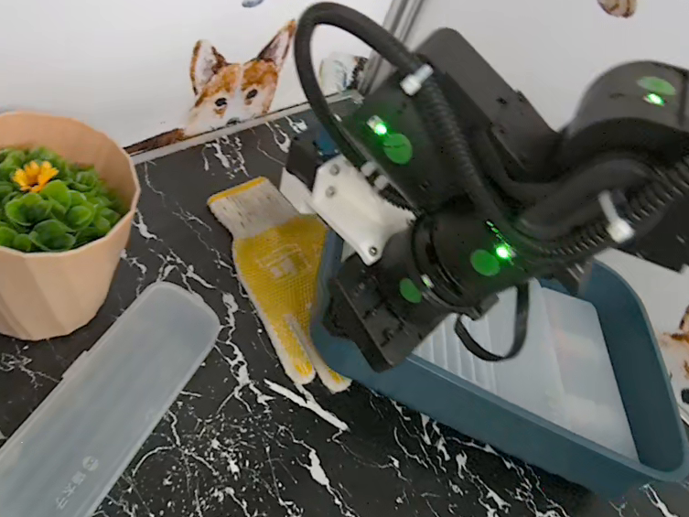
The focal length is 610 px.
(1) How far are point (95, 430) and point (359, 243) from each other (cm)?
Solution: 23.0 centimeters.
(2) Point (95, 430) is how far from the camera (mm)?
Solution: 430 millimeters.
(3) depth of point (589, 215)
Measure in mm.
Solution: 253 millimeters.
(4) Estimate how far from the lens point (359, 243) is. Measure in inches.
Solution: 14.7 inches.
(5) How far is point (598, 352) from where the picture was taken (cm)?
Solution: 64.2 centimeters.
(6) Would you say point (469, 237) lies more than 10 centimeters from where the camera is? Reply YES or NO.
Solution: YES.
